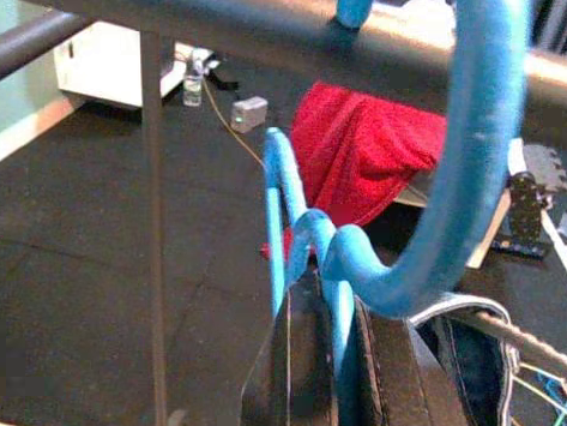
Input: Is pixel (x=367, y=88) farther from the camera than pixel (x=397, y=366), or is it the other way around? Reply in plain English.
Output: Between pixel (x=367, y=88) and pixel (x=397, y=366), the object deeper in the scene is pixel (x=367, y=88).
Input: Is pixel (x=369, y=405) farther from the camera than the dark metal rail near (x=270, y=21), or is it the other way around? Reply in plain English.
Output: Between pixel (x=369, y=405) and the dark metal rail near (x=270, y=21), the object deeper in the scene is the dark metal rail near (x=270, y=21).
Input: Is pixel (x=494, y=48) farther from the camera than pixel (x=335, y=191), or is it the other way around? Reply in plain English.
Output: Between pixel (x=494, y=48) and pixel (x=335, y=191), the object deeper in the scene is pixel (x=335, y=191).
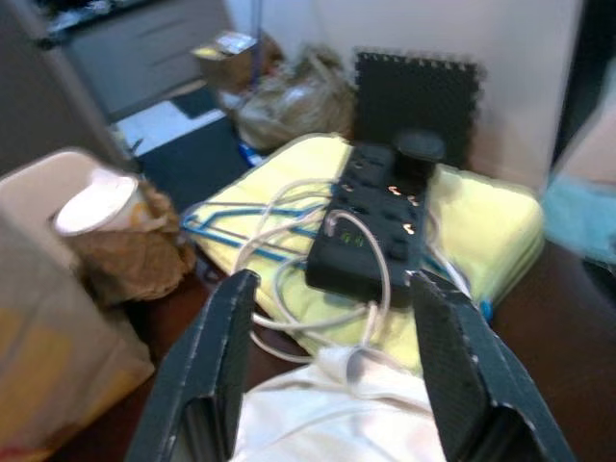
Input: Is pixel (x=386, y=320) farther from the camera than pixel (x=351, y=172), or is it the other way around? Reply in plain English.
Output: Between pixel (x=386, y=320) and pixel (x=351, y=172), the object deeper in the scene is pixel (x=351, y=172).
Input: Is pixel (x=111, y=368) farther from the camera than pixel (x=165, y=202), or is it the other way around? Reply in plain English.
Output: Between pixel (x=111, y=368) and pixel (x=165, y=202), the object deeper in the scene is pixel (x=165, y=202).
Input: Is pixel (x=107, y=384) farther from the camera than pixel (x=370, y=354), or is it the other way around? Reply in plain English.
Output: Between pixel (x=107, y=384) and pixel (x=370, y=354), the object deeper in the scene is pixel (x=107, y=384).
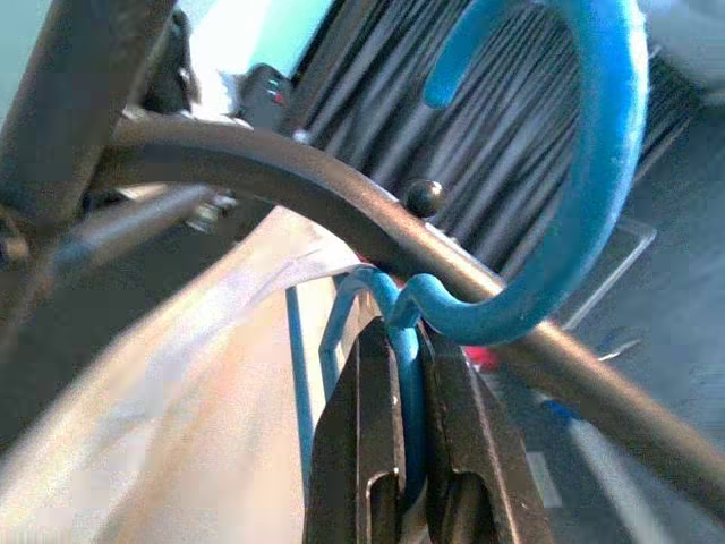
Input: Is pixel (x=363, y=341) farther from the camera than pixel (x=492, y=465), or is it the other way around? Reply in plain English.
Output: Between pixel (x=363, y=341) and pixel (x=492, y=465), the object deeper in the scene is pixel (x=363, y=341).
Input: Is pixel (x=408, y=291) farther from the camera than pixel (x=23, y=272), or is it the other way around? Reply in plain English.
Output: Between pixel (x=408, y=291) and pixel (x=23, y=272), the object deeper in the scene is pixel (x=23, y=272).
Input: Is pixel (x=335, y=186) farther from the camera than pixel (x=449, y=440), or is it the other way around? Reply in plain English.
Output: Between pixel (x=335, y=186) and pixel (x=449, y=440), the object deeper in the scene is pixel (x=335, y=186).
